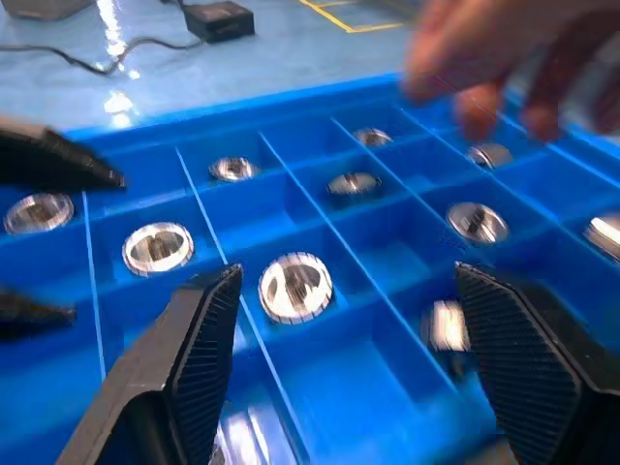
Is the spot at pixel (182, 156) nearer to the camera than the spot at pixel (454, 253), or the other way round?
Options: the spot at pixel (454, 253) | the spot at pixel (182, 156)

the spot at pixel (454, 253)

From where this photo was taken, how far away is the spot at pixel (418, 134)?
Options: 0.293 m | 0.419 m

0.293 m

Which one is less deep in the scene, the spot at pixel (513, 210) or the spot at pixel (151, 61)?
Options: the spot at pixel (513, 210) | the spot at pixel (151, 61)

the spot at pixel (513, 210)

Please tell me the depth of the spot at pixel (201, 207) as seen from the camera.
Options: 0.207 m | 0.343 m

0.207 m

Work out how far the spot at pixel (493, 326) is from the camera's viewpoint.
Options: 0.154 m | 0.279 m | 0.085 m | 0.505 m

0.085 m

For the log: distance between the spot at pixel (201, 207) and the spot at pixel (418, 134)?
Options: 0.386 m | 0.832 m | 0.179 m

0.179 m

